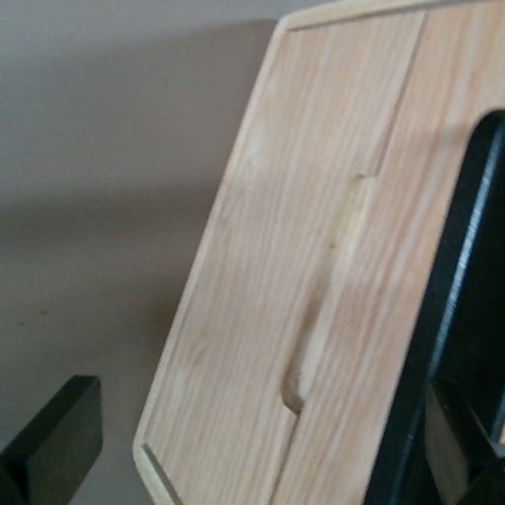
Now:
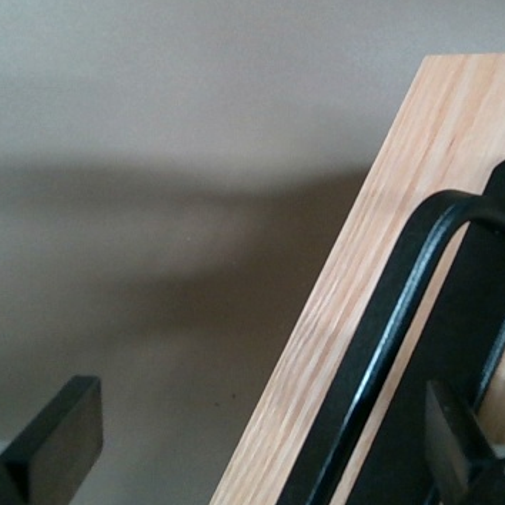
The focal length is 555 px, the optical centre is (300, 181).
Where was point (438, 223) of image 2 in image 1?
moved
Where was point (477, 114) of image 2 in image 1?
moved
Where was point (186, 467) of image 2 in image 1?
out of view
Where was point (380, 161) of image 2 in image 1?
moved
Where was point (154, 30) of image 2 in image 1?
out of view
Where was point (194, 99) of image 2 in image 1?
out of view
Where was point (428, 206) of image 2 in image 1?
moved
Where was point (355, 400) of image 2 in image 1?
moved
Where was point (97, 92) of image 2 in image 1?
out of view
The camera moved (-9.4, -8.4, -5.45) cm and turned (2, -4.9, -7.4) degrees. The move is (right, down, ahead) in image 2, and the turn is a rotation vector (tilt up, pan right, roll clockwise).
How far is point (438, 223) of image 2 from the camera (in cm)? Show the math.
In image 1: it moved, so can't triangulate
Depth ≈ 15.5 cm
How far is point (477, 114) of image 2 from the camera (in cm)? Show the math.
In image 1: it moved, so can't triangulate
Depth ≈ 21.7 cm
